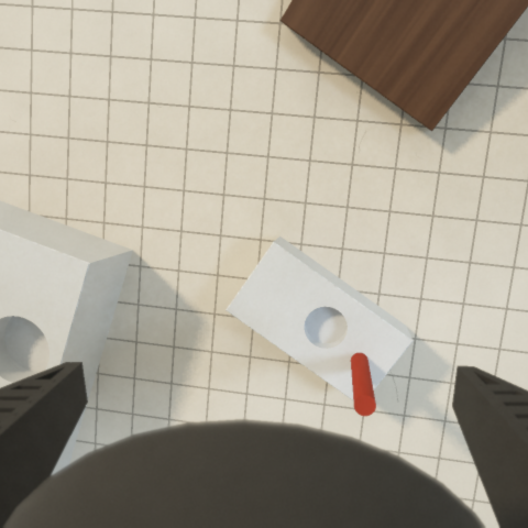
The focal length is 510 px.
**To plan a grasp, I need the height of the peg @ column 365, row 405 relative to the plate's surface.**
Approximately 51 millimetres.

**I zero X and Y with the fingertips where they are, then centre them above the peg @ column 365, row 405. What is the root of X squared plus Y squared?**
Approximately 40 millimetres.

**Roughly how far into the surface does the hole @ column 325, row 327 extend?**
Approximately 8 millimetres.

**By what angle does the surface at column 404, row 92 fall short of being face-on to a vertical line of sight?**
Approximately 9°.

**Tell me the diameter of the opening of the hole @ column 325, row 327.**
Approximately 21 millimetres.

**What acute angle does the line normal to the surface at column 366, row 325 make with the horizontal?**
Approximately 90°.

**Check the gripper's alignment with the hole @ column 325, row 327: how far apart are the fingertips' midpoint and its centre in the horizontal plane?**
Approximately 17 millimetres.

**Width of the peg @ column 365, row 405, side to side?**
Approximately 8 millimetres.

